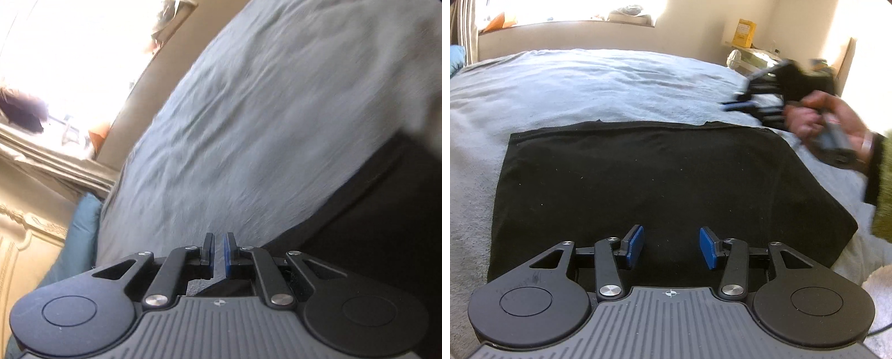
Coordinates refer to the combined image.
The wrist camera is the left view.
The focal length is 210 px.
The bed @ (250, 105) sits deeper in the scene than the black garment @ (380, 220), by 19.0 cm.
The blue pillow @ (81, 234) sits deeper in the scene than the point at (203, 327), by 75.8 cm.
The point at (156, 23) sits deeper in the scene than the point at (162, 220), by 82.6 cm.
The point at (170, 188) sits deeper in the scene than the point at (287, 151), by 18.4 cm.
